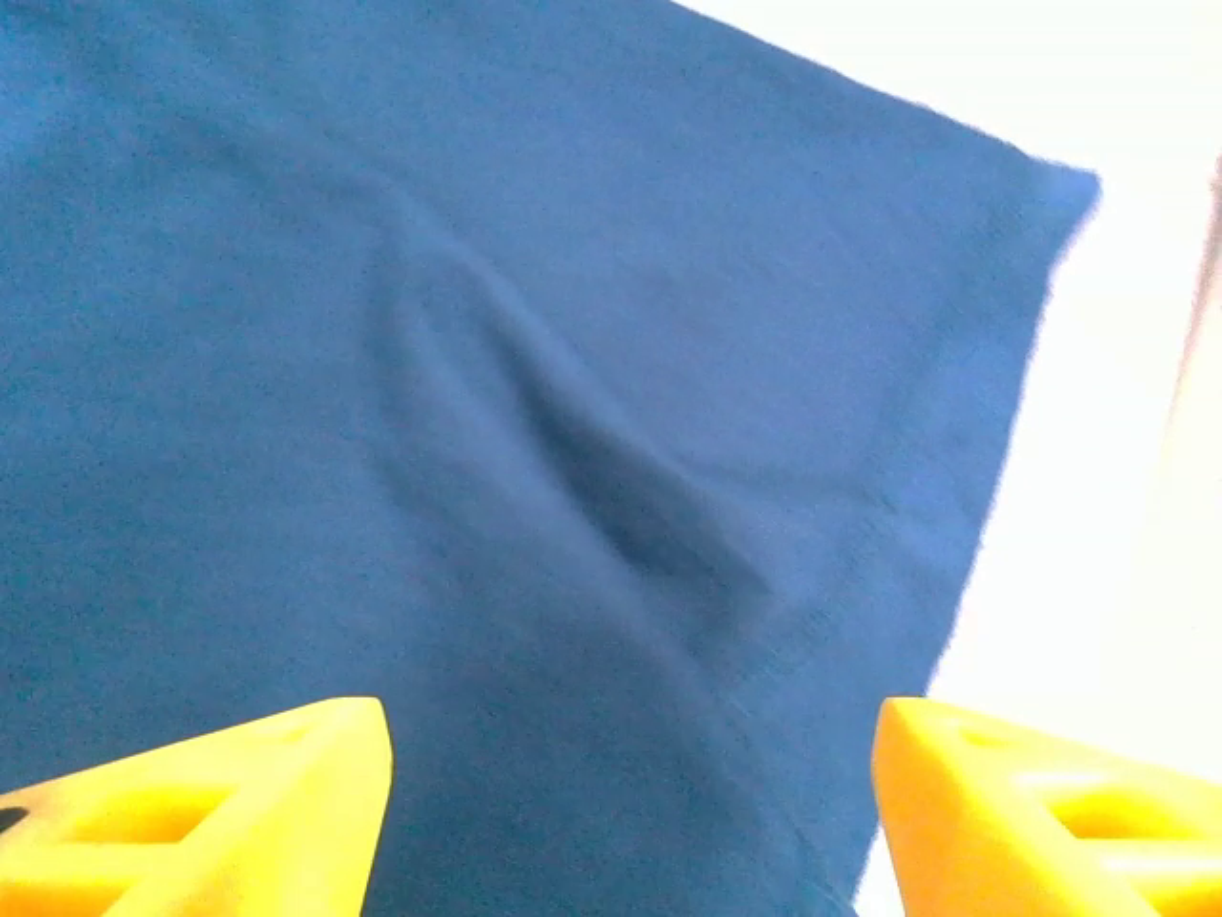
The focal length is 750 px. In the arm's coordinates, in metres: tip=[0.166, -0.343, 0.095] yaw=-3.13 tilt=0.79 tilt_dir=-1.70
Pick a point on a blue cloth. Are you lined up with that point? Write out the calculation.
Blue cloth: at (520, 371)
Spot straight below the gripper: (582, 732)
Error right in the image ≈ -0.018 m
Error up in the image ≈ 0.085 m
Image right, in the arm's axes = (cos(yaw), sin(yaw)) = (cos(-3.13), sin(-3.13)) = (-1.000, -0.012)
Image up, in the arm's axes = (-sin(yaw), cos(yaw)) = (0.012, -1.000)
Move = error right * image right + error up * image up = -0.018 * (-1.000, -0.012) + 0.085 * (0.012, -1.000) = (0.019, -0.085) m
Target = tip + move = (0.166, -0.343) + (0.019, -0.085) = (0.185, -0.428) m
Length of the move = sqrt(0.019^2 + (-0.085)^2) = 0.087 m
Lined up (within 0.02 m)? 0.087 >= 0.02, so no
